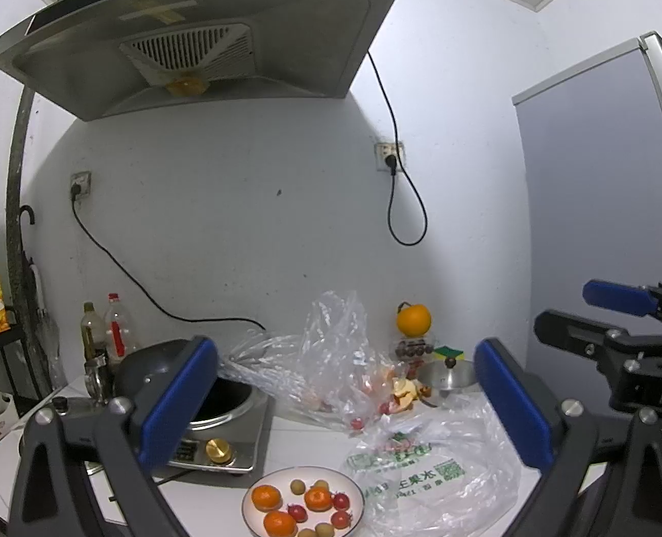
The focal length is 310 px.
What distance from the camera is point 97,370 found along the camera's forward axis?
2.075 feet

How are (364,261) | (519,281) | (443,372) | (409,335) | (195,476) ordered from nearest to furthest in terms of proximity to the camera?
1. (195,476)
2. (443,372)
3. (409,335)
4. (364,261)
5. (519,281)

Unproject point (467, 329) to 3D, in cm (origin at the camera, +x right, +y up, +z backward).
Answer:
(46.2, -21.3, -98.2)

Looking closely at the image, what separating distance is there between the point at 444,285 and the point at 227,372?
0.69 meters

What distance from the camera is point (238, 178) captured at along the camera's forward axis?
0.84 m

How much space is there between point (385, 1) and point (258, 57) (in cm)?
39.4

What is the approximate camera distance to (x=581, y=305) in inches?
23.07

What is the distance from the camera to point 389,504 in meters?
0.37

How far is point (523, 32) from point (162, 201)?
1.65m

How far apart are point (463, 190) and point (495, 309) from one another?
0.43 m

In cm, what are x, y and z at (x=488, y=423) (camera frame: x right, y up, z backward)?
(28.0, -28.6, -46.4)

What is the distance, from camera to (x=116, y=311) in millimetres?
736

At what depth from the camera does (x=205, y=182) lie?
823 mm

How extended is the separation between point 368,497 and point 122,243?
0.91m

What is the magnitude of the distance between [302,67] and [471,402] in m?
0.87

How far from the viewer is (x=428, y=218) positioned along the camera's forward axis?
928mm

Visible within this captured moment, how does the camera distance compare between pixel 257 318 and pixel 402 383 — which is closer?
pixel 402 383

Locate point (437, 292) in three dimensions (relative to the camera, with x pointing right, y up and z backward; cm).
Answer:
(33.6, -8.0, -95.2)

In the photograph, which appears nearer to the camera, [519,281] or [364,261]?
[364,261]

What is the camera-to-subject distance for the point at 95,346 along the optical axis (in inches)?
28.50

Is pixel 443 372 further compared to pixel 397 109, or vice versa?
pixel 397 109

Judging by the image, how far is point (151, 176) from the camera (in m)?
0.79

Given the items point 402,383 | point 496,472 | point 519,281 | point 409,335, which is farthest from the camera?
point 519,281
